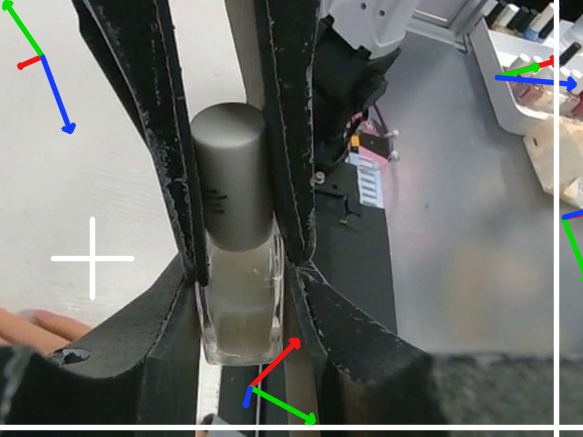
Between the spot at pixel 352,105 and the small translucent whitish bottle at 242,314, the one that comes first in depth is the small translucent whitish bottle at 242,314.
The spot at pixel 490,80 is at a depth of 774 mm.
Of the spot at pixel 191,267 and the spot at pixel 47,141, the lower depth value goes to the spot at pixel 191,267.
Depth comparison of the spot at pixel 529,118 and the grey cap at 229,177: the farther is the spot at pixel 529,118.
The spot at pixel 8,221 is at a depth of 427 mm.
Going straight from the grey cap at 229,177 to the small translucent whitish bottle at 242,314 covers 37 mm.
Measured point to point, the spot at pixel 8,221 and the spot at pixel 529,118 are 648 mm apart.
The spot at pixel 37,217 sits 438 mm from the camera.
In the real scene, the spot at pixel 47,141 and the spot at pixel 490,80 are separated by 615 mm, point to point.
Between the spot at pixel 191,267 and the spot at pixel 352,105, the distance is 440 mm.
